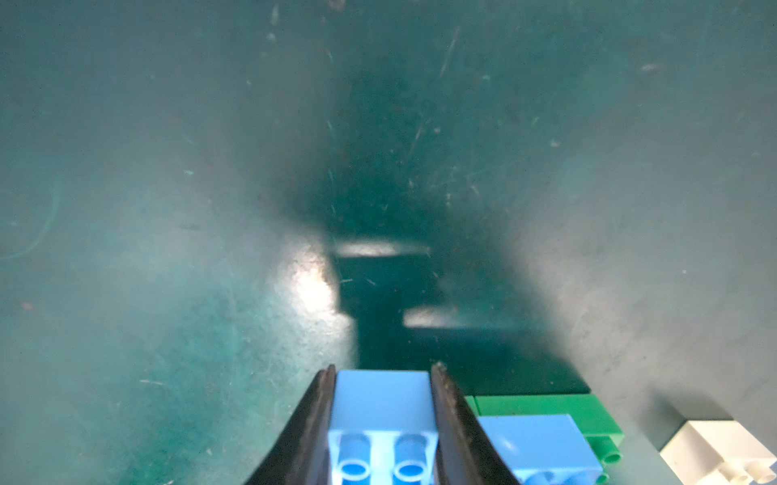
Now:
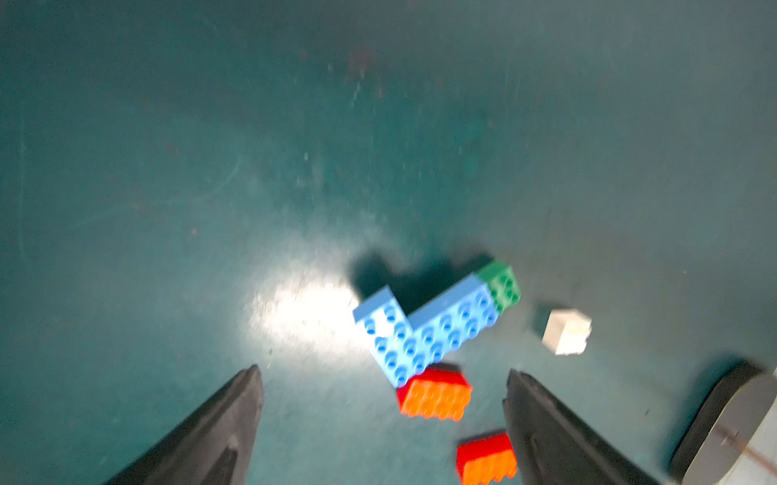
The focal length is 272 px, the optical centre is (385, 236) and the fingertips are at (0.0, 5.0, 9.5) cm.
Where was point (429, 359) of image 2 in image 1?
out of view
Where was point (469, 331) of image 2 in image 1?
out of view
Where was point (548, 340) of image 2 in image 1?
[675, 461]
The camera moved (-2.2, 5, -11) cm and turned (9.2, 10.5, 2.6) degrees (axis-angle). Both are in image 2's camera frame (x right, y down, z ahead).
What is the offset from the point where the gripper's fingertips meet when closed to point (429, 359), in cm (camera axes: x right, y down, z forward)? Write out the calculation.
In image 1: out of view, so can't triangulate
Estimated depth ≈ 20.4 cm
Right of the camera ≈ 3.3 cm
Down from the camera ≈ 8.7 cm
Offset = (right, down, depth) − fingertips = (3.3, 8.7, 20.4) − (0.0, 5.0, 9.5) = (3.3, 3.7, 10.9) cm
If I closed now, would that point be between the fingertips? no
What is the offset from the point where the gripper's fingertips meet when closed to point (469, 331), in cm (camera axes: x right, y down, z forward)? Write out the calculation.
In image 1: out of view, so can't triangulate
Estimated depth ≈ 20.3 cm
Right of the camera ≈ 6.3 cm
Down from the camera ≈ 6.6 cm
Offset = (right, down, depth) − fingertips = (6.3, 6.6, 20.3) − (0.0, 5.0, 9.5) = (6.3, 1.6, 10.8) cm
If I closed now, would that point be between the fingertips? no
